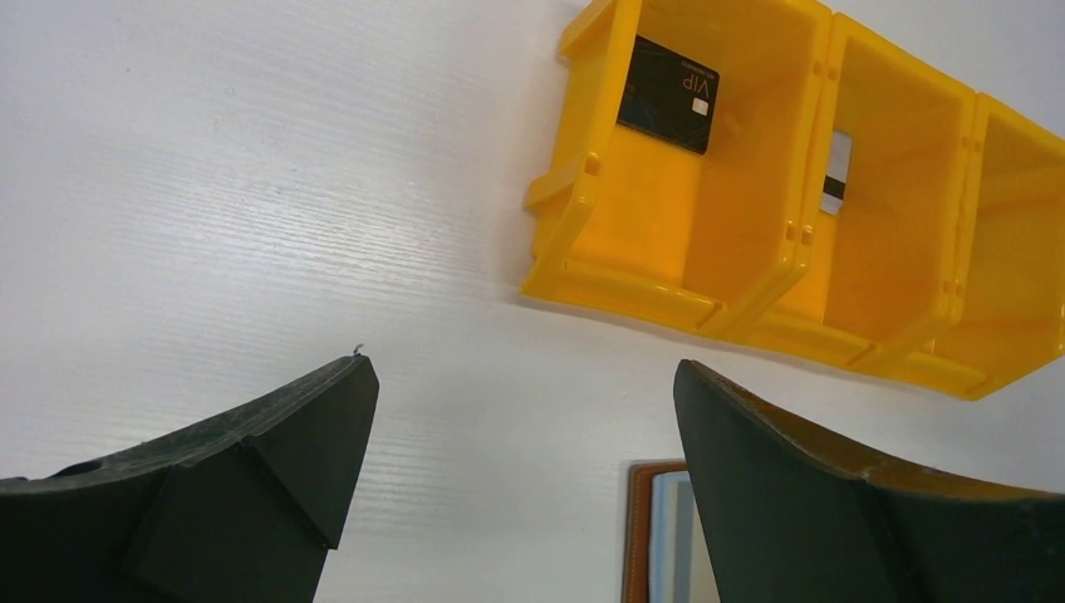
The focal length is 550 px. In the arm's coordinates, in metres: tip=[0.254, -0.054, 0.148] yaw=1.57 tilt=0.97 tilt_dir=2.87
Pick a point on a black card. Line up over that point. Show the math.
Black card: pixel (671, 87)
Spot straight below the gripper: (435, 346)
Gap right in the image ≈ 0.137 m
Gap up in the image ≈ 0.152 m
Image right, in the arm's axes = (cos(yaw), sin(yaw)) = (cos(1.57), sin(1.57)) = (0.001, 1.000)
Image up, in the arm's axes = (-sin(yaw), cos(yaw)) = (-1.000, 0.001)
Move = gap right · image right + gap up · image up = 0.137 · (0.001, 1.000) + 0.152 · (-1.000, 0.001) = (-0.152, 0.137) m
Goal = tip + move = (0.254, -0.054) + (-0.152, 0.137) = (0.102, 0.083) m
Length of the move = √((-0.152)² + 0.137²) = 0.205 m
Already lined up (within 0.02 m)? 0.205 ≥ 0.02, so no
